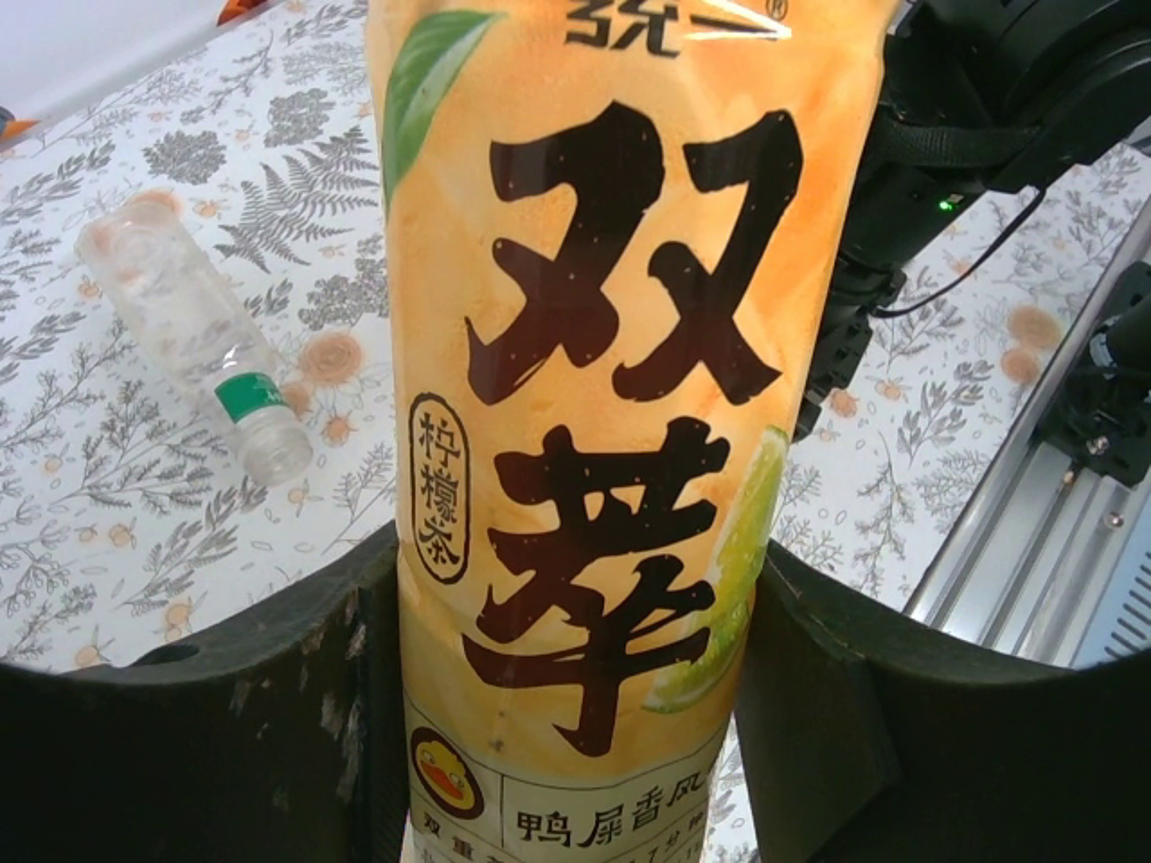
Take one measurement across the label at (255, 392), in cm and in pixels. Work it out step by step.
Physical size ≈ 3.0 cm
Edge pixels: (223, 404), (275, 385)
Size in pixels = √((275 − 223)² + (404 − 385)²) = 55 px
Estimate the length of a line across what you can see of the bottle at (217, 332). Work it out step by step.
Physical size ≈ 6.0 cm
Edge pixels: (165, 369), (246, 312)
Size in pixels = √((246 − 165)² + (369 − 312)²) = 99 px
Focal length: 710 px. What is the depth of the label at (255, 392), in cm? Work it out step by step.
Depth = focal length × physical size / size in pixels = 710 × 3.0 / 55 = 38.7 cm
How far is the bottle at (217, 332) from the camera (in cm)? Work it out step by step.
Depth = focal length × physical size / size in pixels = 710 × 6.0 / 99 = 43.0 cm
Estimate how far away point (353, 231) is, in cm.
52.0
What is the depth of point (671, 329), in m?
0.076
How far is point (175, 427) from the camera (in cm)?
44.0
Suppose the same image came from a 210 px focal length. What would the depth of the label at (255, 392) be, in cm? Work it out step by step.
Depth = focal length × physical size / size in pixels = 210 × 3.0 / 55 = 11.5 cm
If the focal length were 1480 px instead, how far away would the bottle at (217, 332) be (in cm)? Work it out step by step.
Depth = focal length × physical size / size in pixels = 1480 × 6.0 / 99 = 89.7 cm
